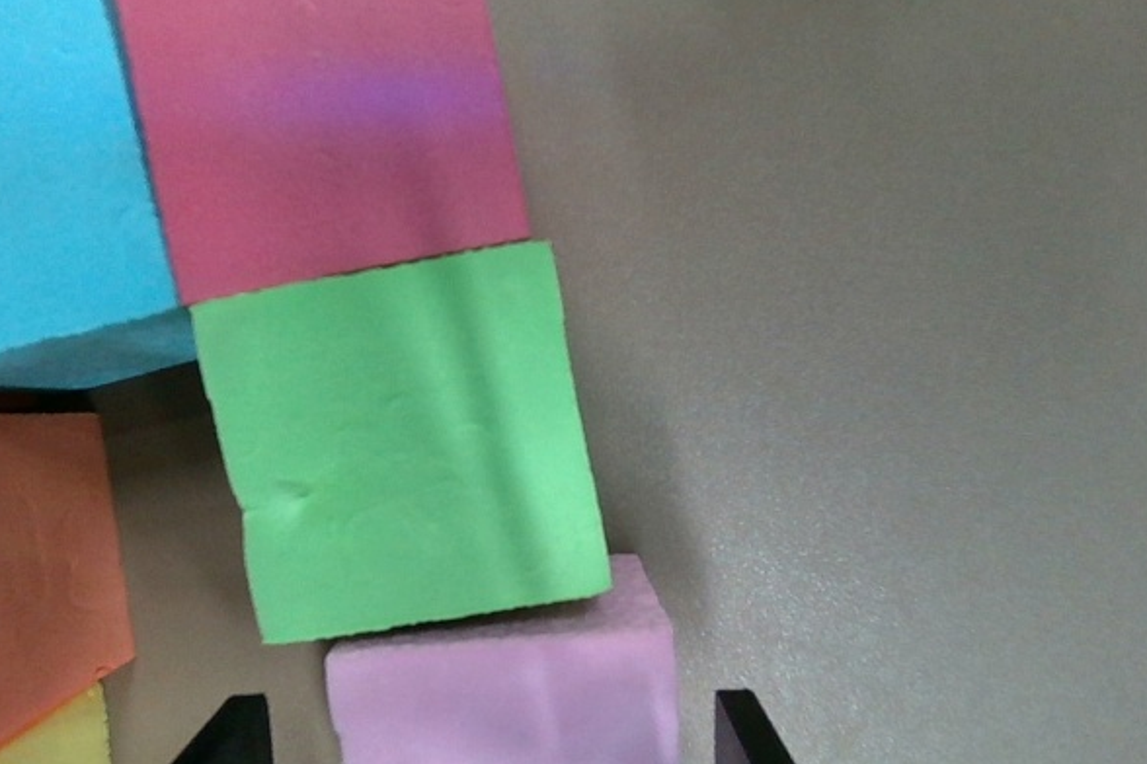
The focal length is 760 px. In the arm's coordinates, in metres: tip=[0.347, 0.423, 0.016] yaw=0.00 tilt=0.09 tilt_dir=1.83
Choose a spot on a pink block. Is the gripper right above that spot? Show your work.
Pink block: at (502, 757)
Going straight down, the gripper lands at: (495, 702)
Offset right in the image ≈ 0.004 m
Offset up in the image ≈ 0.006 m (measured parallel to the ground, though from here the point appears below the landing spot)
Image right, in the arm's axes = (cos(yaw), sin(yaw)) = (cos(0.00), sin(0.00)) = (1.000, 0.000)
Image up, in the arm's axes = (-sin(yaw), cos(yaw)) = (0.000, 1.000)
Move = offset right × image right + offset up × image up = 0.004 × (1.000, 0.000) + 0.006 × (0.000, 1.000) = (0.004, 0.006) m
New position = tip + move = (0.347, 0.423) + (0.004, 0.006) = (0.351, 0.429) m
Distance to move = √(0.004² + 0.006²) = 0.007 m
Lined up (within 0.02 m)? 0.007 < 0.02, so yes
